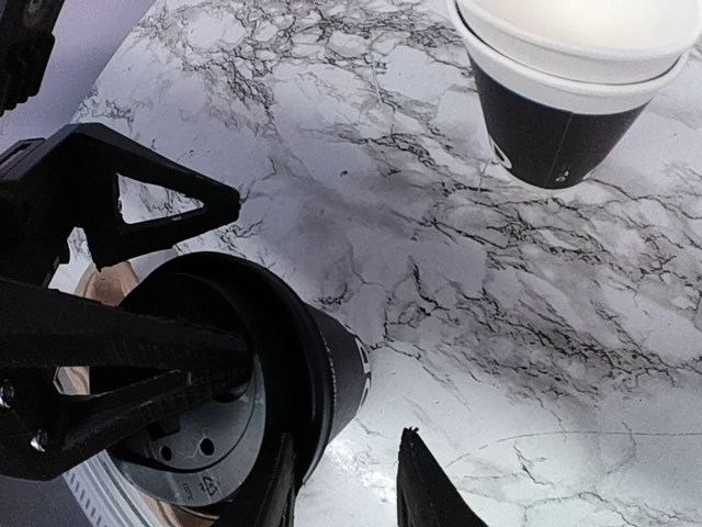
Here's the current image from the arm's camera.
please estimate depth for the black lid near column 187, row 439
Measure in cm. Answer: 9.7 cm
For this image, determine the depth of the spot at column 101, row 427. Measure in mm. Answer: 79 mm
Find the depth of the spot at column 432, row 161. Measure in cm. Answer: 21.4 cm
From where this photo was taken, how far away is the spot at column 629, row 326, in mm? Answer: 155 mm
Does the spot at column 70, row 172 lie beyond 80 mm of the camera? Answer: yes
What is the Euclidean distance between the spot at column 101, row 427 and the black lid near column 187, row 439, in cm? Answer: 2.7 cm
